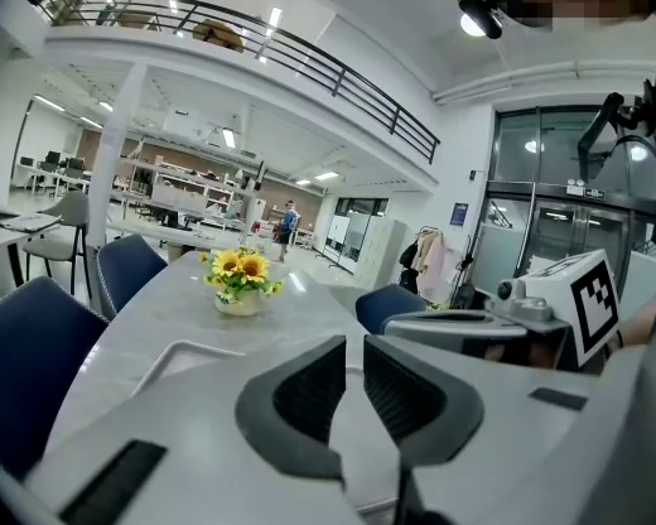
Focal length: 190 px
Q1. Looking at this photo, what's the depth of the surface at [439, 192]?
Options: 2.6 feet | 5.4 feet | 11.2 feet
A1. 11.2 feet

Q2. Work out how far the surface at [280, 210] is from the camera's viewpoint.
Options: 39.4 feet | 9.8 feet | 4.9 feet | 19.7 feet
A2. 19.7 feet

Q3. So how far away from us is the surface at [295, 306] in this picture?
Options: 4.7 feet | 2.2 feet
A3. 2.2 feet

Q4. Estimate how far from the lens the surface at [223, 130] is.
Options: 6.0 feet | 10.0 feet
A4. 10.0 feet

